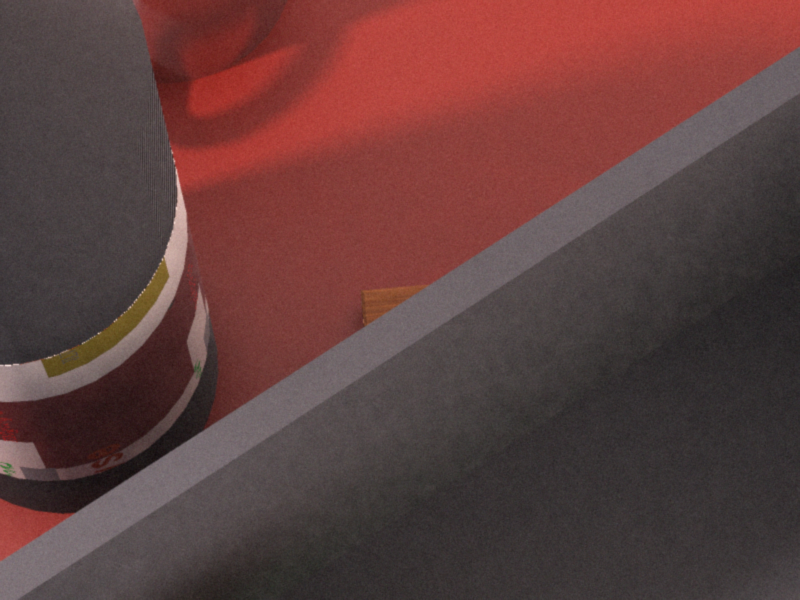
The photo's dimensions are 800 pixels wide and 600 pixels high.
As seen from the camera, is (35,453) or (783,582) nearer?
(35,453)

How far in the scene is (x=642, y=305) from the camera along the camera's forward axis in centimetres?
81.6

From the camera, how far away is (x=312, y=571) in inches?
33.56

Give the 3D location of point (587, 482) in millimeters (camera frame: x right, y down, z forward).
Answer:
(55, 53, 863)

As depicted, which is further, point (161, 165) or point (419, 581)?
point (419, 581)

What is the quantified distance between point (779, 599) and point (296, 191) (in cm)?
19.0

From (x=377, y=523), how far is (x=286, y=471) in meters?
0.120

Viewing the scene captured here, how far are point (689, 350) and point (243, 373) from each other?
0.133m

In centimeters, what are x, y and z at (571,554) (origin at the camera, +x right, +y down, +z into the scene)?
(5.0, 7.4, 85.7)

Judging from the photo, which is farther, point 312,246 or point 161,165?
point 312,246

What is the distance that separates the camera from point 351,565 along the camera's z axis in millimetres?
856

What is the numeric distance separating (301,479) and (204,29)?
17.8cm

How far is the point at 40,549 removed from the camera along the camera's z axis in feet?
2.257

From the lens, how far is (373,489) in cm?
81.0

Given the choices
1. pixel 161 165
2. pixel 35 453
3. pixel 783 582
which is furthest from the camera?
pixel 783 582

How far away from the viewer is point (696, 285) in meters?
0.836

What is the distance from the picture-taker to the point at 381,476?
802 millimetres

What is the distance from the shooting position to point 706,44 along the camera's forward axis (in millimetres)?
908

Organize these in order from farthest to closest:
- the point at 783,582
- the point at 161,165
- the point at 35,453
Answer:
the point at 783,582 → the point at 35,453 → the point at 161,165

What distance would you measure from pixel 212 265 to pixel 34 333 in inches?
7.61

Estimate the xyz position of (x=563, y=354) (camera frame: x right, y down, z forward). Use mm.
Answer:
(45, 15, 809)

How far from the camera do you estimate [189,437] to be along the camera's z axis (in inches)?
33.83

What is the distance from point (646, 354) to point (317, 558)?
0.386ft
